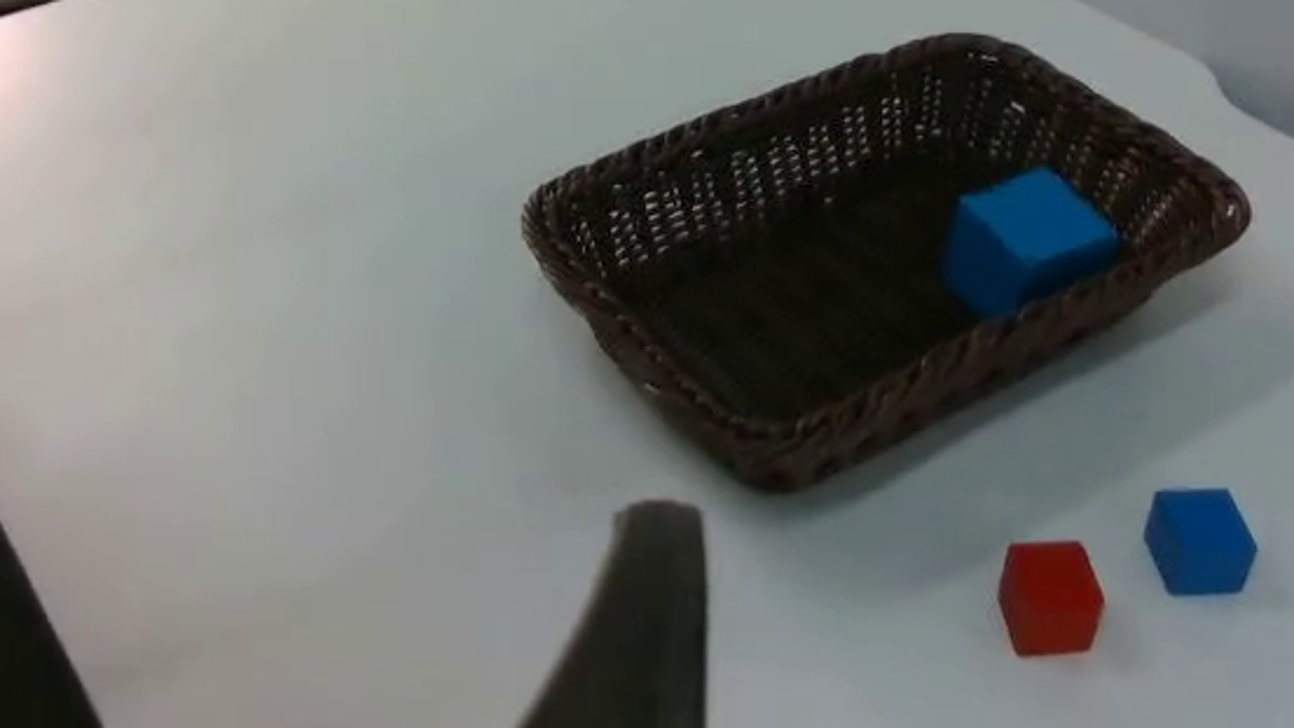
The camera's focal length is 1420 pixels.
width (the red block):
1.4in
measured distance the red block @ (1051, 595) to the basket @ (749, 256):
9.1in
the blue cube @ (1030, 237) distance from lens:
24.5in
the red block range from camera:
20.6in
